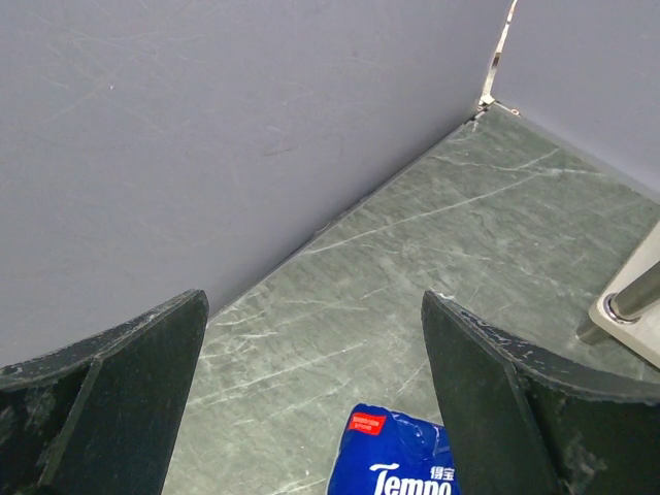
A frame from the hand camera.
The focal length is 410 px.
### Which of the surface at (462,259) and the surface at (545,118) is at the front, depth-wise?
surface at (462,259)

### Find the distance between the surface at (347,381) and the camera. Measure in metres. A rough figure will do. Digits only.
0.41

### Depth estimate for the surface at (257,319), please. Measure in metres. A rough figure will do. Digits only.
0.45

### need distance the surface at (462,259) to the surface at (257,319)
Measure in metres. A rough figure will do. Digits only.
0.24

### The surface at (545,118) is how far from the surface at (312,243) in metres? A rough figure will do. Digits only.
0.39

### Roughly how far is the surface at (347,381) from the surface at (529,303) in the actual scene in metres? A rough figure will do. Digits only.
0.22

